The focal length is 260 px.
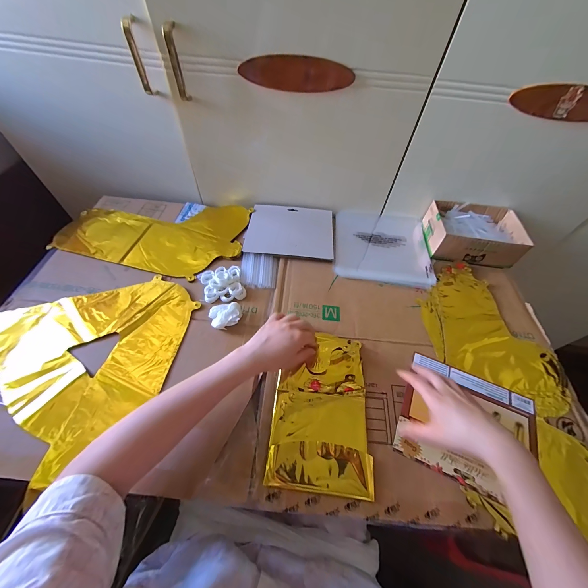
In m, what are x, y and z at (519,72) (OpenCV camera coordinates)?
(0.496, -0.487, 0.571)

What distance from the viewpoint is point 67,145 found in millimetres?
800

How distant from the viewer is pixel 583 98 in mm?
432

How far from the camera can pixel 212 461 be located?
35.8 cm

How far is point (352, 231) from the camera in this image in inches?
24.72

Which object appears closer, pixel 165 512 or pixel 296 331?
pixel 296 331

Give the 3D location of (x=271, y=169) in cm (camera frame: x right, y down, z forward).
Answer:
(-5.4, -30.4, 63.4)

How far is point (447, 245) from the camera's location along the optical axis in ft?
1.830

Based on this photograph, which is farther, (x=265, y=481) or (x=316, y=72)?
(x=316, y=72)

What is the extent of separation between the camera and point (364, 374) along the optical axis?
1.420ft

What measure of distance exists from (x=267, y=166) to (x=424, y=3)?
0.444m

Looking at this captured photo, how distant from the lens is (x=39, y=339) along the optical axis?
43.1 centimetres

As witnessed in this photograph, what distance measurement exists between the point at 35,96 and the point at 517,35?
1135mm

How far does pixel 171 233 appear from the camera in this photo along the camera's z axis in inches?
23.28

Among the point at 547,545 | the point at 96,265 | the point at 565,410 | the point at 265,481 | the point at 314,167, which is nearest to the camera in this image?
the point at 547,545

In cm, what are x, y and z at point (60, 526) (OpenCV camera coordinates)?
(-19.3, 19.2, 21.4)

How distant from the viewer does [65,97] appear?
73.3 centimetres

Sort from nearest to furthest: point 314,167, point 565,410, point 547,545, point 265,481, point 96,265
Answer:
1. point 547,545
2. point 265,481
3. point 565,410
4. point 96,265
5. point 314,167

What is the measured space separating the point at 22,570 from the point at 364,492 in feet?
1.102

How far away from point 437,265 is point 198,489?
0.602 meters

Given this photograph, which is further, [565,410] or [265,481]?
[565,410]

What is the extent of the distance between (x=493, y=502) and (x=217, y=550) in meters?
0.382

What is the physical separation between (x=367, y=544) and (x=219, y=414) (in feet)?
1.231
